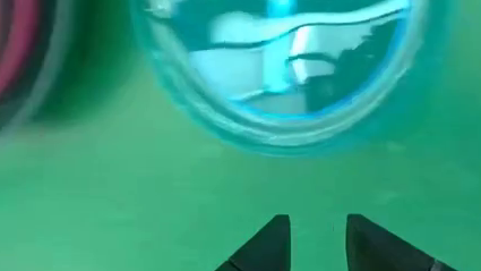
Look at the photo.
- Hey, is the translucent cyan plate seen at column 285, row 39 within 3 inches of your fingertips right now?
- no
